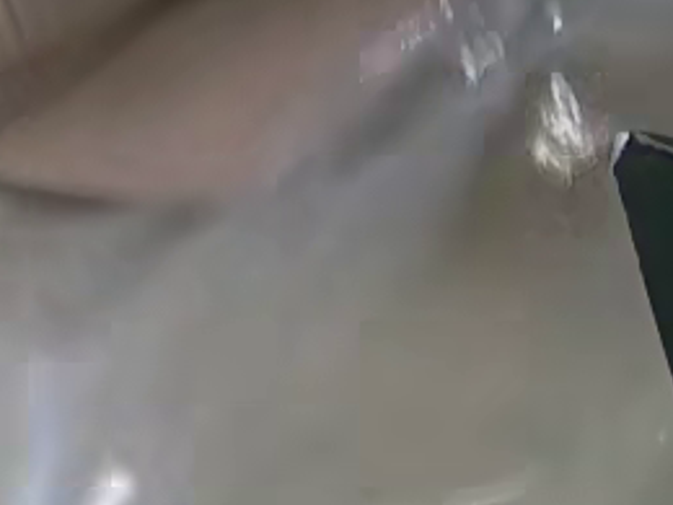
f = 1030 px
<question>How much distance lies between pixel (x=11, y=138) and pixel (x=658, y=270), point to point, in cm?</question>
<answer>Approximately 13.3 cm.</answer>
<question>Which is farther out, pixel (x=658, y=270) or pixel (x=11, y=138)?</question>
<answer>The farther one is pixel (x=11, y=138).</answer>
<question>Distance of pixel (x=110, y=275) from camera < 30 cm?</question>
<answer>Yes</answer>
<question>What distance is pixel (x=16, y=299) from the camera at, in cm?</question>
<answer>Around 17.5 cm.</answer>
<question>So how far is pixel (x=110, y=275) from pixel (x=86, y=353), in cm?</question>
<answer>roughly 1.6 cm</answer>
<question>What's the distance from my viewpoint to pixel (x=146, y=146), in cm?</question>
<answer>The depth is 19.4 cm.</answer>
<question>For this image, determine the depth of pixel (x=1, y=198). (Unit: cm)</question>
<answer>Roughly 18.6 cm.</answer>
